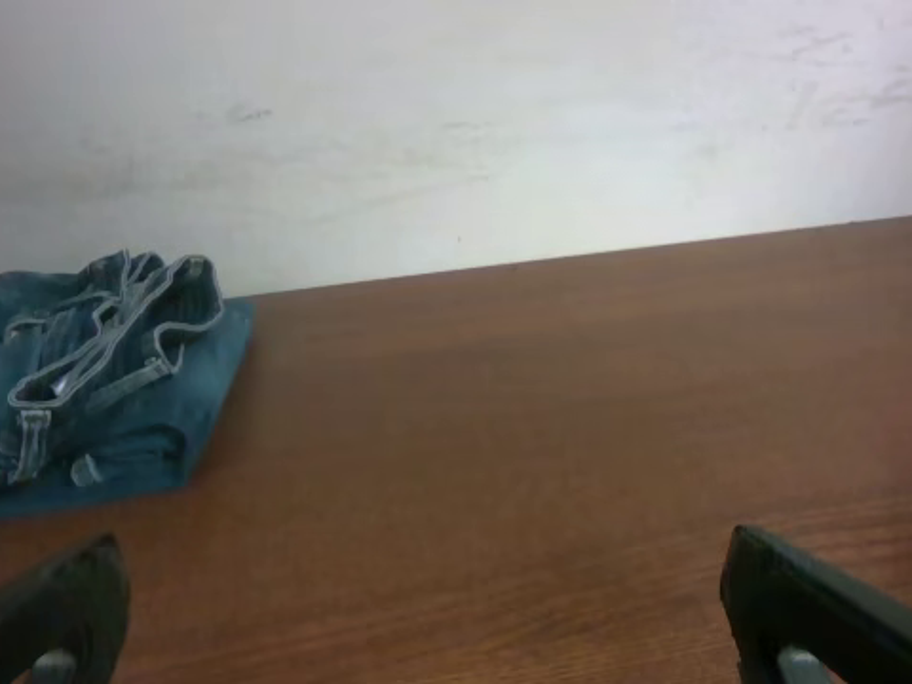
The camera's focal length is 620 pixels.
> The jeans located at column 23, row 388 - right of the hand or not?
No.
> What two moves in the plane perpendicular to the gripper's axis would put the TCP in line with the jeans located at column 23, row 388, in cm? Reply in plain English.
Go 23.0 centimeters left and 10.4 centimeters down.
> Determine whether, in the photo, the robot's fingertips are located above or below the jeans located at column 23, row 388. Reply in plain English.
The robot's fingertips appear below the jeans located at column 23, row 388 in the photo.
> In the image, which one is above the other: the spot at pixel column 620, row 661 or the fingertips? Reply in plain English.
The fingertips appear above the spot at pixel column 620, row 661 in the image.
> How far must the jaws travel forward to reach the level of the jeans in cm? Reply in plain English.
Approx. 23.0 centimeters.
